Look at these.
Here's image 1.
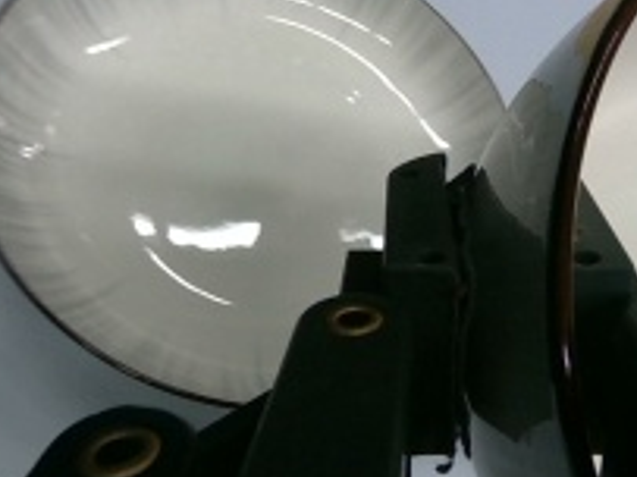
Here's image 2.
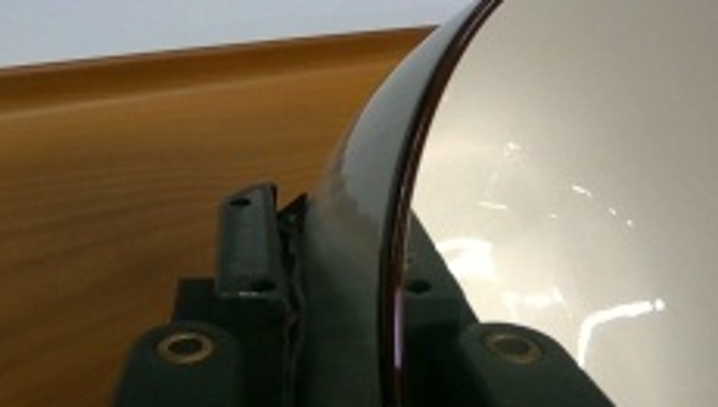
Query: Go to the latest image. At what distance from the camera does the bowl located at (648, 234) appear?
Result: 7.4 in
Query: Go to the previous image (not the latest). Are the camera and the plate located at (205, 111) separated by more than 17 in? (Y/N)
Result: N
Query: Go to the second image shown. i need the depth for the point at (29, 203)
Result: 6.8 in
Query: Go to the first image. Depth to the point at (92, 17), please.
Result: 9.4 in
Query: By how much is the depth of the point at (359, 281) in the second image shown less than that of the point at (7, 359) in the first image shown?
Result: 4.9 in
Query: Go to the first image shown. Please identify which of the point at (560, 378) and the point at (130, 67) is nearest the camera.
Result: the point at (560, 378)
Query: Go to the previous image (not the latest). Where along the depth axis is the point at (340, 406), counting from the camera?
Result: 2.4 in
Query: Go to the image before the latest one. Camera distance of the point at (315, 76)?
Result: 10.4 in
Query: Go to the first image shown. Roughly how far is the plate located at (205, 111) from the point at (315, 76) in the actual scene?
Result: 1.8 in
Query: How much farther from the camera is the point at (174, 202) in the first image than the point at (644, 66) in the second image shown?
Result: 2.6 in
